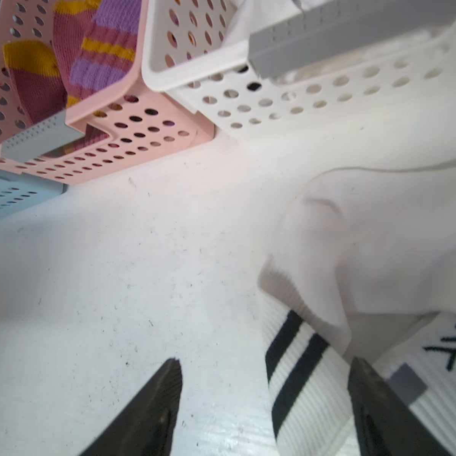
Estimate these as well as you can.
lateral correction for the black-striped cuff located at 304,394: Right
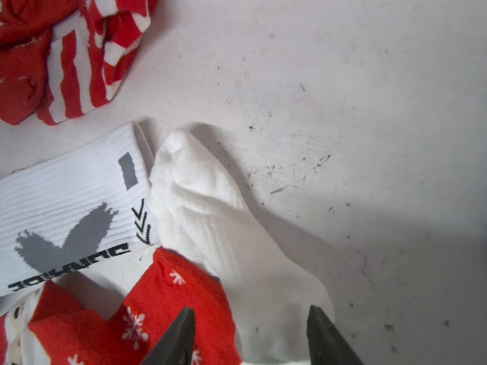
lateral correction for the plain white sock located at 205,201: Left
